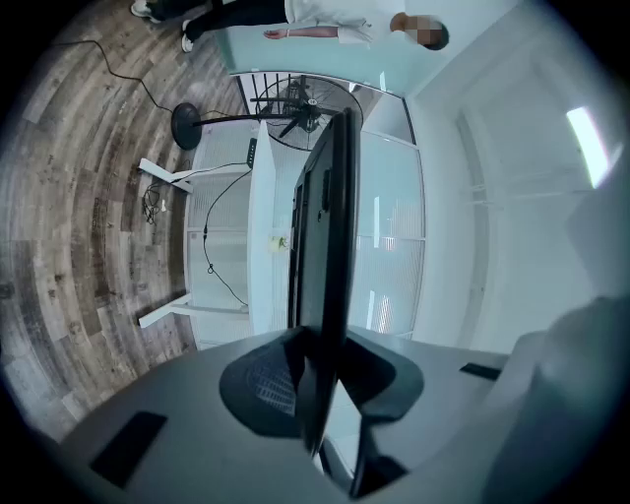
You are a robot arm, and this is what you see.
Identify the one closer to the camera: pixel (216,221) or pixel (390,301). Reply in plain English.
Pretty sure it's pixel (216,221).
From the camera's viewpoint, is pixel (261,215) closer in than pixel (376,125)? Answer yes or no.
yes
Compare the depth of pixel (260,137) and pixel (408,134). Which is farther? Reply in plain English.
My answer is pixel (408,134).
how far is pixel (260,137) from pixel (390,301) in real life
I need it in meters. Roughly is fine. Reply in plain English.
roughly 1.6 m
